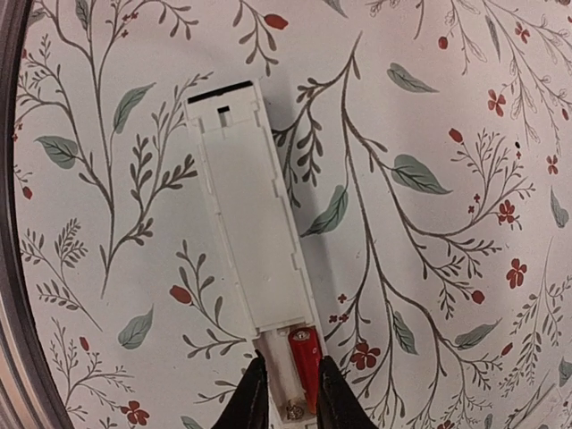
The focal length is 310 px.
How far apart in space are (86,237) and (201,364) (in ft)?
0.273

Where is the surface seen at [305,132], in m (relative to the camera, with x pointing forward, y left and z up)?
(0.126, -0.008, 0.034)

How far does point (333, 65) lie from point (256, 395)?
129mm

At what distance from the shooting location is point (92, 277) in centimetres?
12.7

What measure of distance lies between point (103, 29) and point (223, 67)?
0.075 m

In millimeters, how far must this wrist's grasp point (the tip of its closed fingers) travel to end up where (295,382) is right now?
23

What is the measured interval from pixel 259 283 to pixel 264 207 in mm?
27

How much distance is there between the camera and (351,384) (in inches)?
5.28

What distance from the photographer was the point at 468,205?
0.130m

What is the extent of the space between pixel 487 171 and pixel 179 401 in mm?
198

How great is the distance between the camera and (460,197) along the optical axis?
0.130 metres

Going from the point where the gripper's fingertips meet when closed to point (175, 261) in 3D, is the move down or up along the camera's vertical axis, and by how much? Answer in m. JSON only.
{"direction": "up", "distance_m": 0.031}

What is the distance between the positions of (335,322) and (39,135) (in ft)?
0.586

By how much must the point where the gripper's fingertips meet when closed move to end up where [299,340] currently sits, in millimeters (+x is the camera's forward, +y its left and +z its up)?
(15, -3, 4)

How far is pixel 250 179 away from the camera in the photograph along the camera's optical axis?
103 mm

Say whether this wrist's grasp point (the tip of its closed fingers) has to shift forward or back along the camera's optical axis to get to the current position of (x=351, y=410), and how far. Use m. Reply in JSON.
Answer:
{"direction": "back", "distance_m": 0.033}

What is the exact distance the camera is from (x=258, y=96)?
10.2 cm

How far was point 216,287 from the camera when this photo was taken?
5.08 inches

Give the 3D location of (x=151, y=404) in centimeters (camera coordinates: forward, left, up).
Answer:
(13.2, 7.4, -10.5)

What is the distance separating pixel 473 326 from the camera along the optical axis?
0.134 meters

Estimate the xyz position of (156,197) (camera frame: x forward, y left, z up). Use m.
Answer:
(0.126, 0.057, 0.006)

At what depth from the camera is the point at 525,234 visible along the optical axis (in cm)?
13.2
